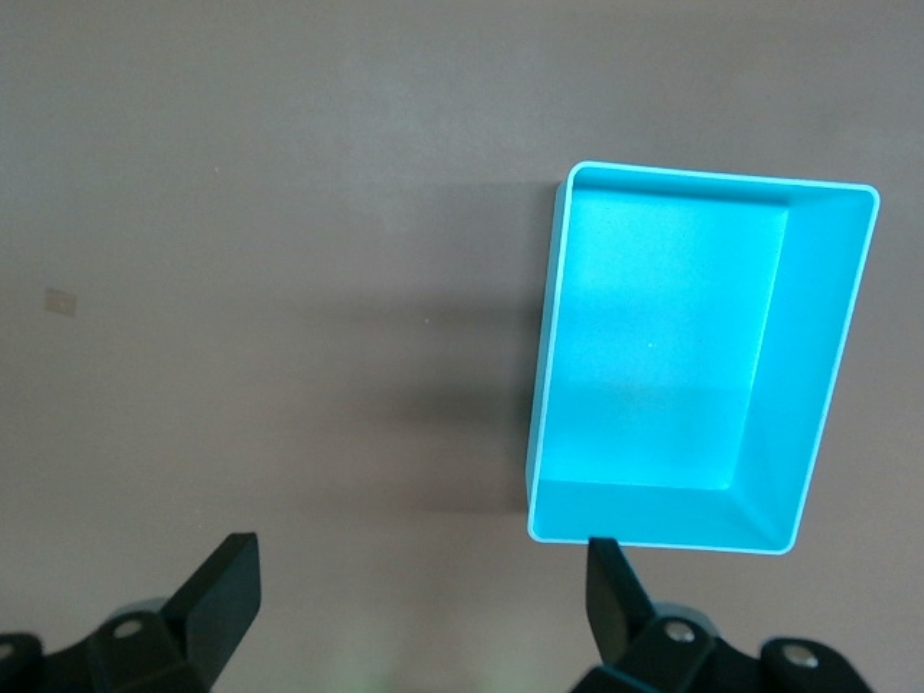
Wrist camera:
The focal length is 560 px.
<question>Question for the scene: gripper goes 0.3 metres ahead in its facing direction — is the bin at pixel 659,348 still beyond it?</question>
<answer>Yes</answer>
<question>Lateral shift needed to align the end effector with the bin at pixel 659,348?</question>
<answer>Right: 20.5 centimetres</answer>
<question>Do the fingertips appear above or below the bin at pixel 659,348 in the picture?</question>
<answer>Below</answer>
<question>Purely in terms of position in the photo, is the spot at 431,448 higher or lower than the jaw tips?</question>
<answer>Higher</answer>
